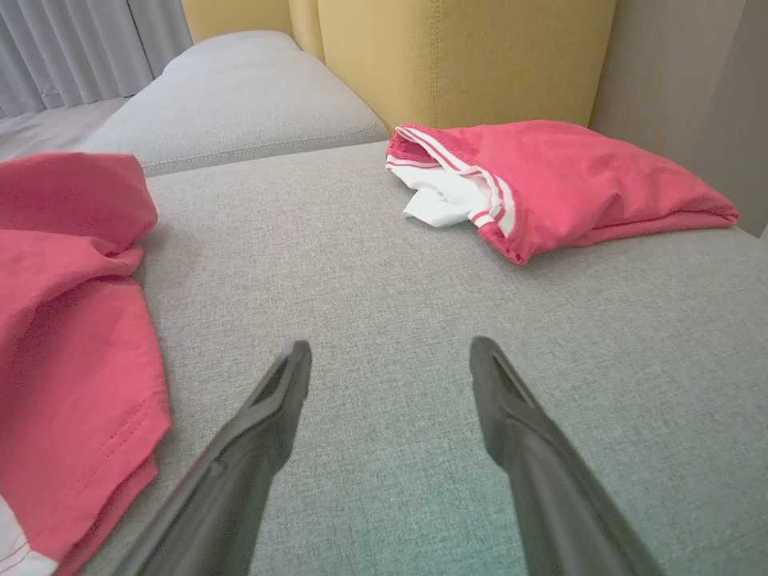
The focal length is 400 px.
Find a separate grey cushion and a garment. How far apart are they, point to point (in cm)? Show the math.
Separate grey cushion: pixel (246, 101), depth ~ 71.3 cm
Garment: pixel (556, 186), depth ~ 25.7 cm
Difference across the image ~ 47.9 cm
Depth difference = 71.3 - 25.7 = 45.6 cm
Straight-line distance = sqrt(difference across the image**2 + depth difference**2) = sqrt(47.9**2 + 45.6**2) = 66.1 cm
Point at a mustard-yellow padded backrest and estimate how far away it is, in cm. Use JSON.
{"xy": [450, 62], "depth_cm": 54.3}
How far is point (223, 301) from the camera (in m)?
0.224
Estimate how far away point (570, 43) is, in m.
0.555
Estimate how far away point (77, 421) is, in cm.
16.1
